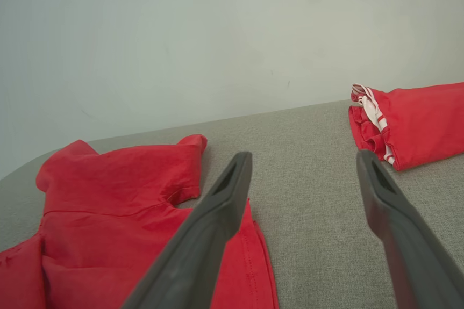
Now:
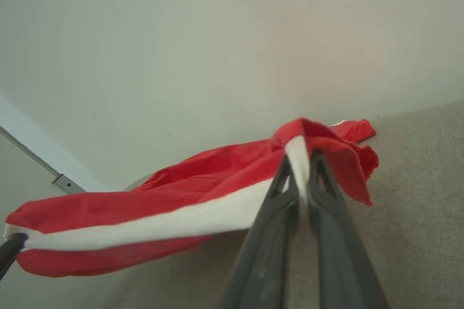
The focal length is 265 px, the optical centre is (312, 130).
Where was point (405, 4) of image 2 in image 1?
[311, 48]
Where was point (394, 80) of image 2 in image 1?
[303, 96]
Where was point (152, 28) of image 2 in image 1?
[126, 34]
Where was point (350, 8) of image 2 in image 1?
[278, 45]
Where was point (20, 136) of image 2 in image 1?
out of view
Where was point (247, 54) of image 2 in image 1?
[201, 65]
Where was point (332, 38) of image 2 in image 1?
[265, 63]
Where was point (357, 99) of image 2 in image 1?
[278, 108]
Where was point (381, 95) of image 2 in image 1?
[295, 106]
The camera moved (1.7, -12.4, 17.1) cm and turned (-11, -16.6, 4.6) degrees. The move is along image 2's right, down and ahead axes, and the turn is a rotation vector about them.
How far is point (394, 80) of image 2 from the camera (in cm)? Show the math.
Match in image 1: (303, 96)
Lens distortion: small
Corrected for the turn = (303, 96) rotated by (11, 16.6, -4.6) degrees = (378, 38)
Shift in y = 38 - 80 = -42 px
Pixels from centre = 38 - 130 = -92 px
Depth = (focal length * move down - pixels from centre * move ahead) / shift = (265 * (-12.4) - (-92) * 17.1) / (-42) = (-3286 - (-1573.2)) / (-42) = -1712.8 / (-42) = 40.8 cm
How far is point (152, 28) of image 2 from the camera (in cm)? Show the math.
Match in image 1: (126, 34)
Lens distortion: too large to triangulate
Estimated depth ≈ 44.9 cm
